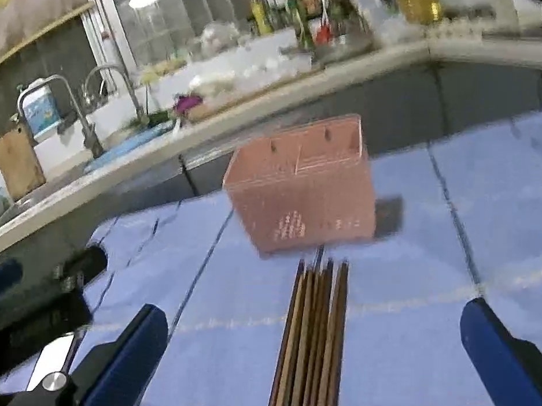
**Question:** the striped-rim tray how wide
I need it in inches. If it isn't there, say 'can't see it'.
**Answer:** can't see it

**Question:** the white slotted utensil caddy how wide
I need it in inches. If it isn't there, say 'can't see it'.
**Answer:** can't see it

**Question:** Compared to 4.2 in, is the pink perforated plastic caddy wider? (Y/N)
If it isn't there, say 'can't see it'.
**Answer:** Y

